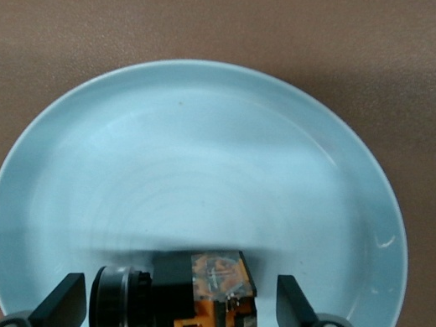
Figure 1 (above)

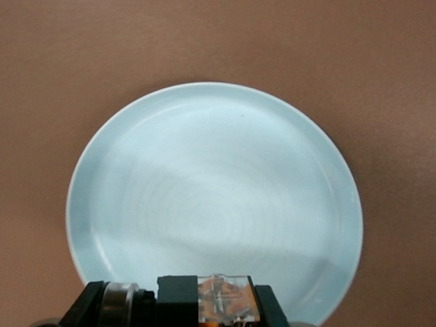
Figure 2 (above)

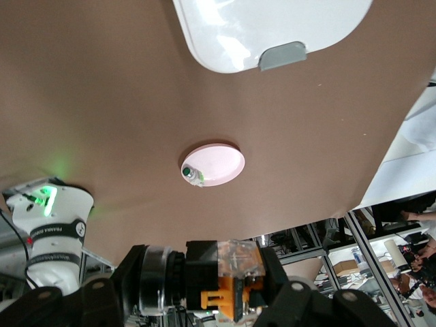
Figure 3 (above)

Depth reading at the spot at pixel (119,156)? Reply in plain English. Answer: 26.4 inches from the camera.
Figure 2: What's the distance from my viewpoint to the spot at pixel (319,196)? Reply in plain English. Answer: 8.3 inches from the camera.
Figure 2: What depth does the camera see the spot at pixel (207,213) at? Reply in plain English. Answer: Somewhere near 8.7 inches.
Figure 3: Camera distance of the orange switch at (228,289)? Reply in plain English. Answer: Roughly 4.9 inches.
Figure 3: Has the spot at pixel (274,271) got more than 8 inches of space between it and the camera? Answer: no
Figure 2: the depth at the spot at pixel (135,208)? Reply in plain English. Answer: The depth is 8.8 inches.
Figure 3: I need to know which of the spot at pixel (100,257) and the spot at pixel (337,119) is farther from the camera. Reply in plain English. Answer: The spot at pixel (100,257) is more distant.
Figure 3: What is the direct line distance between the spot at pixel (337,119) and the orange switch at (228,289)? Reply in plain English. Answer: About 27.2 inches apart.
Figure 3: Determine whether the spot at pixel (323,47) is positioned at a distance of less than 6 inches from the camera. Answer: no
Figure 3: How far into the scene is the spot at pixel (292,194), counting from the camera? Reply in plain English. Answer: Roughly 39.7 inches from the viewpoint.
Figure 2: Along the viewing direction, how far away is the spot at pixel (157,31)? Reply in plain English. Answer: Looks like 8.2 inches.
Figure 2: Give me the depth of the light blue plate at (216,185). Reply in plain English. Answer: Close to 8.6 inches.
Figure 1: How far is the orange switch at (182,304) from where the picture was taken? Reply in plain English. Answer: That's 4.9 inches.
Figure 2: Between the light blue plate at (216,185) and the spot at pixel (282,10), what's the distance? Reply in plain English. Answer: Approximately 4.3 inches.
